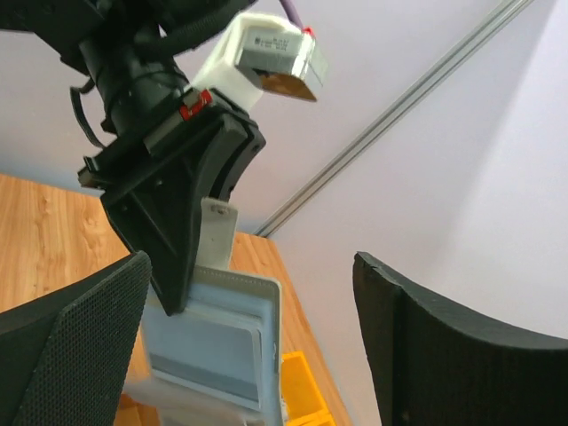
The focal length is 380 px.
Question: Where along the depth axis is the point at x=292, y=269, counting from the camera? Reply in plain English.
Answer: Roughly 103.8 centimeters.

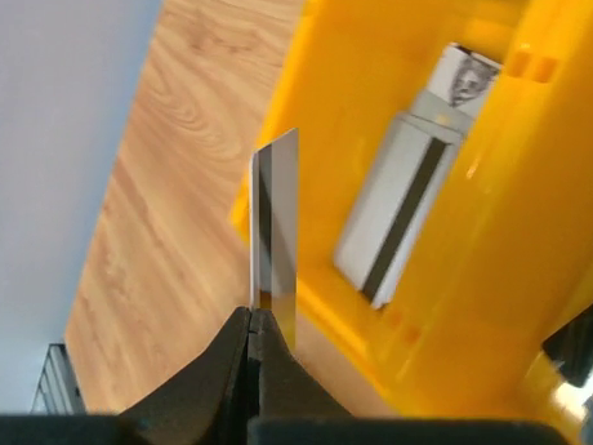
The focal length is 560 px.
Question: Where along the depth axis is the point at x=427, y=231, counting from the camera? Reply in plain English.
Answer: Roughly 18.1 centimeters.

